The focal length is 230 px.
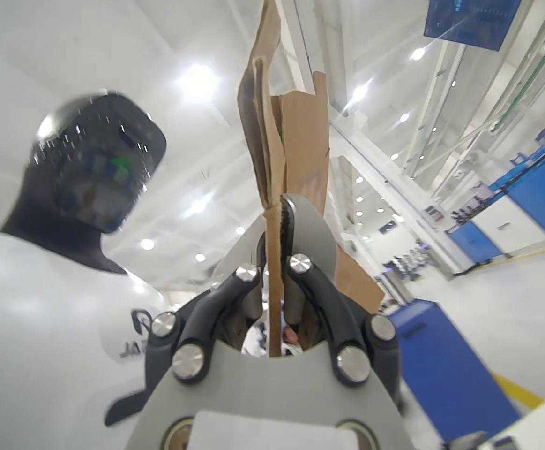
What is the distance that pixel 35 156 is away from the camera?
277 mm

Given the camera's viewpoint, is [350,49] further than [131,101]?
Yes

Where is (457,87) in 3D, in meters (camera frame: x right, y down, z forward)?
(3.557, -2.599, 4.014)

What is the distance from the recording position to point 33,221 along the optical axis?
0.262 m

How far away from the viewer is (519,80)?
2.920 meters

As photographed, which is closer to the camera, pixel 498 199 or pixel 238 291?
pixel 238 291

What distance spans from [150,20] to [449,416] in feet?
14.791

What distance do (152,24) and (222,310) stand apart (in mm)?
3849

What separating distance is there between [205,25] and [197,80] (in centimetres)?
70.1

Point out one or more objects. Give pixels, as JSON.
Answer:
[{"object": "carton", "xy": [265, 127]}]

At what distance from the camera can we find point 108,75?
8.533 ft

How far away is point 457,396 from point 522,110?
14.813 ft

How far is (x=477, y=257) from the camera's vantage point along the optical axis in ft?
15.774

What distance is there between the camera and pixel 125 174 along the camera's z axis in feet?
1.137

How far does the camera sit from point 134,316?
24.0 cm

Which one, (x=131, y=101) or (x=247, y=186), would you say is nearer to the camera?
(x=131, y=101)

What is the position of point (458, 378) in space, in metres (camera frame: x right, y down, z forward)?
(0.961, 0.793, 1.154)

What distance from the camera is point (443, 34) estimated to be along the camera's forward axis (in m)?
2.677
